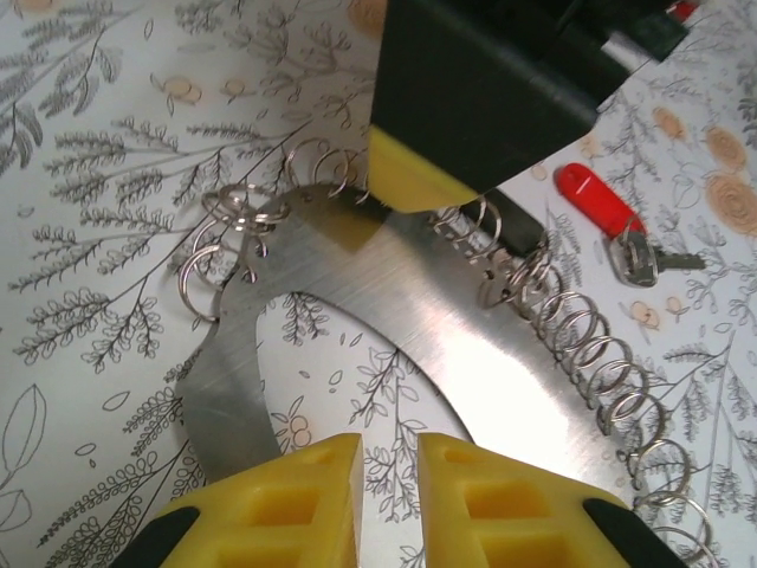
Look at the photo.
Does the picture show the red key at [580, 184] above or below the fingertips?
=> above
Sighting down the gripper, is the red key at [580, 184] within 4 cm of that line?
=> no
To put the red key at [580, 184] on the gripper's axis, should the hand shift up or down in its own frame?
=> up
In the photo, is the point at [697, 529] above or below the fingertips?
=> below
